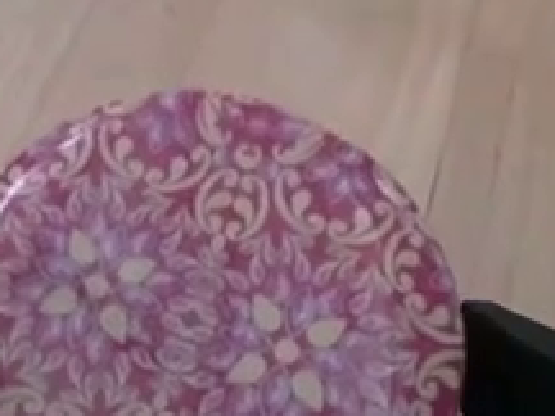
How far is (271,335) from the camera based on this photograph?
0.291 feet

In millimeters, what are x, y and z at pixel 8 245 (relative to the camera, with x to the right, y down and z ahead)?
(-29, 4, 88)

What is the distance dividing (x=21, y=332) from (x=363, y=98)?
0.09m

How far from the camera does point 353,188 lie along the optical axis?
9.5cm

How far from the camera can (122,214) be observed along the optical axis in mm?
90

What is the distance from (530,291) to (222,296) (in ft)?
0.23

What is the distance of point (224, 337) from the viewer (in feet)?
0.29

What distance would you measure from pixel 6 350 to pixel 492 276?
84 millimetres

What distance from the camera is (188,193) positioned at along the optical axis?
9.2 cm

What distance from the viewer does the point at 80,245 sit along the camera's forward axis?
88 millimetres

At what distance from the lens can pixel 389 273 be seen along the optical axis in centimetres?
9.3

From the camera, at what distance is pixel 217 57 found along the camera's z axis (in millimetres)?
153

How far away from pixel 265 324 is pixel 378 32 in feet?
0.28

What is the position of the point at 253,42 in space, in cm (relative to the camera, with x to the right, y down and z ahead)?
(-0.5, -3.1, 15.5)

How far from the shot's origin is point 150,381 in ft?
0.28

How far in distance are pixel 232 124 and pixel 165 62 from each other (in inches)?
2.38

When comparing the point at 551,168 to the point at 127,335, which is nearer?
the point at 127,335

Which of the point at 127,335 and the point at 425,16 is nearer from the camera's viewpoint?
the point at 127,335

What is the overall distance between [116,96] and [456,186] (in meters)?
0.06

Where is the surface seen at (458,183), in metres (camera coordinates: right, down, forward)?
(0.029, -0.004, 0.148)
